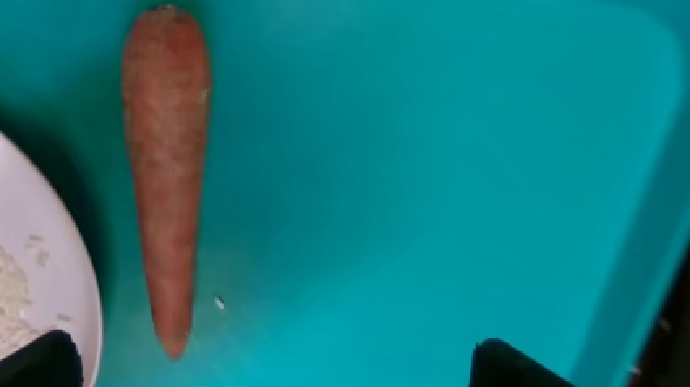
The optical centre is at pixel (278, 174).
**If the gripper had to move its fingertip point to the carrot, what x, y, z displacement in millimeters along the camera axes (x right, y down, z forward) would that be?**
(-33, -65, 63)

